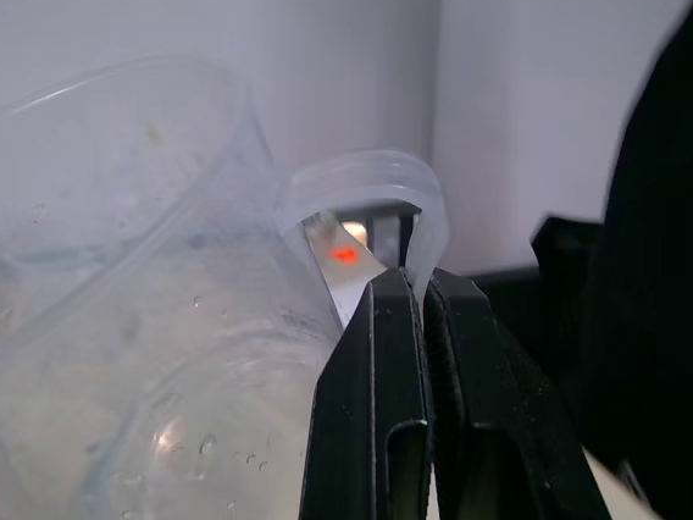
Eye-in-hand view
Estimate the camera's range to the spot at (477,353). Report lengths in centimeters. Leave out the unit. 6.5
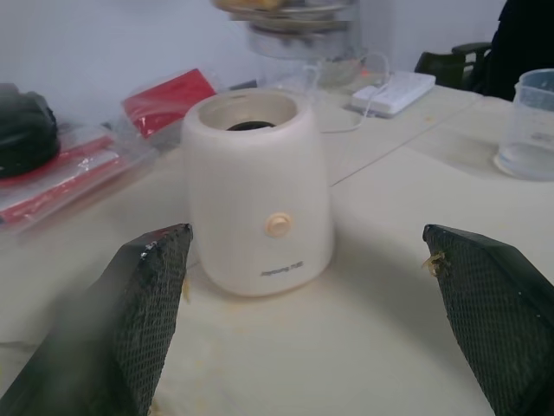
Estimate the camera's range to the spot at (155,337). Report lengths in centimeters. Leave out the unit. 6.9
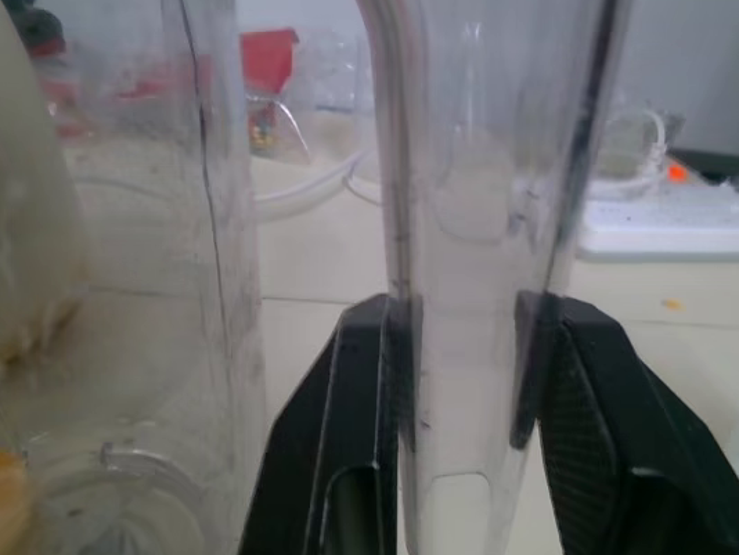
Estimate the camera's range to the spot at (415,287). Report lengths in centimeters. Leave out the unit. 6.9
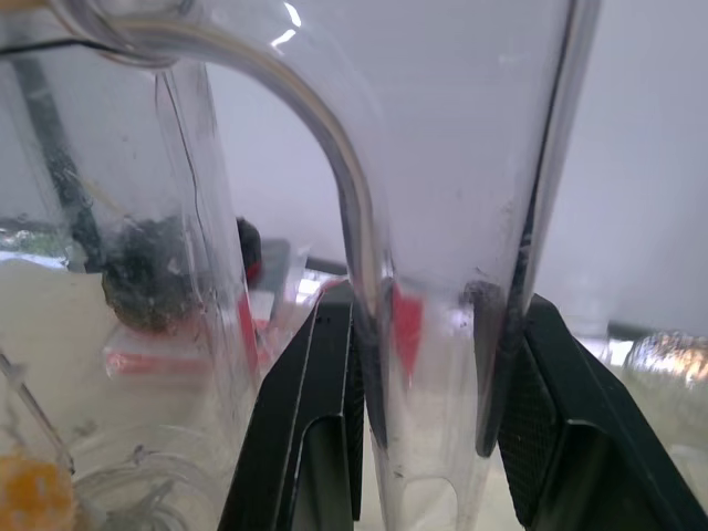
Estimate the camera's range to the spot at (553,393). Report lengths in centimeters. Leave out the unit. 6.3
